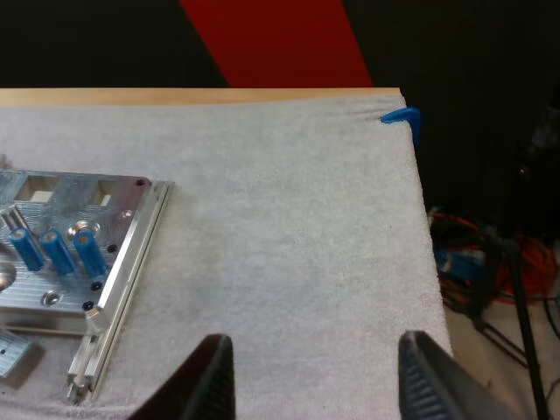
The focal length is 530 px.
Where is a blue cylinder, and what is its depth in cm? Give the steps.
Pixel: (22, 240)
Endpoints: (16, 230), (41, 268)
Span in pixels = sqrt((41 - 16)^2 + (268 - 230)^2) = 45 px
Physical span: about 4.6 cm
Depth = focal length * physical span / span in pixels = 530 * 4.6 / 45 = 54.2 cm
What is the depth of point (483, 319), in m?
1.529
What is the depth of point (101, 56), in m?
1.135
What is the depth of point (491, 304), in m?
1.581
